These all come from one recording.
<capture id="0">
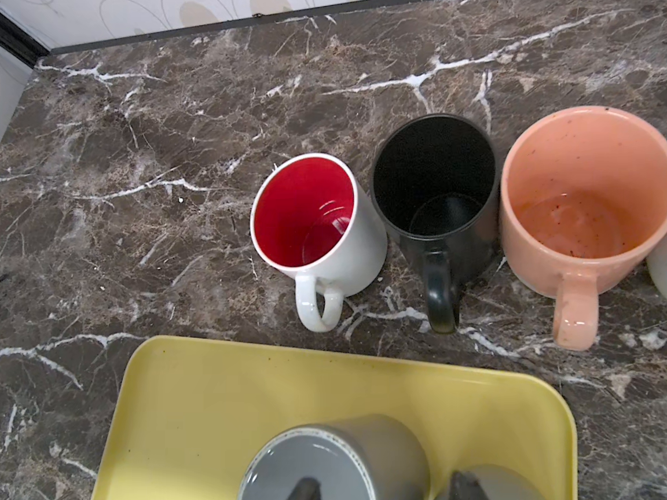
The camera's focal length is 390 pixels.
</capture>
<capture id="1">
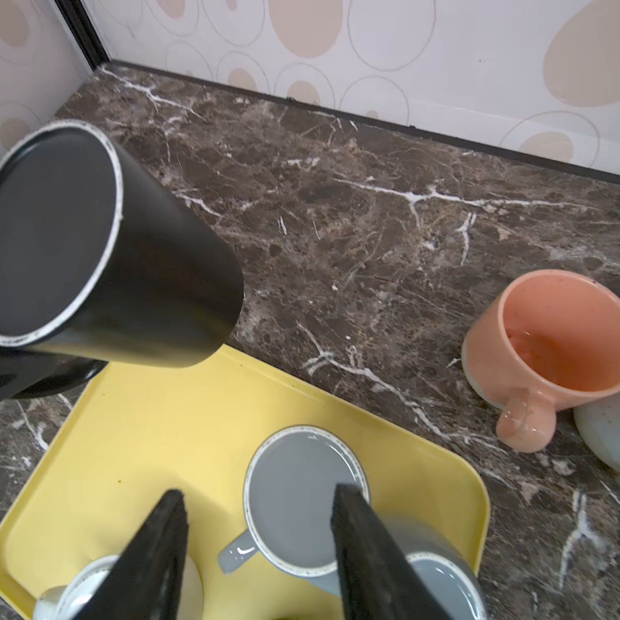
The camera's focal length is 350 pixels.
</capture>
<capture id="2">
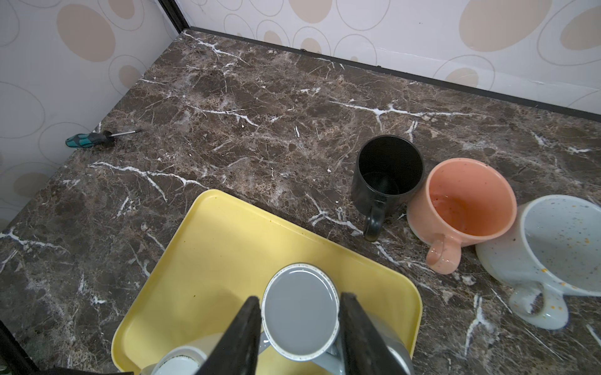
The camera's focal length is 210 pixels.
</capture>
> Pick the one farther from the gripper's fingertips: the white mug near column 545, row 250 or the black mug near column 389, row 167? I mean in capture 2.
the white mug
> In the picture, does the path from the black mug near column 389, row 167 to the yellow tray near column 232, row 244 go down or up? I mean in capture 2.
down
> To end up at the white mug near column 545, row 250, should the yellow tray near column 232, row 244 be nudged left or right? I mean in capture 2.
right
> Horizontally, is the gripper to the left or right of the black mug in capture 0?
left
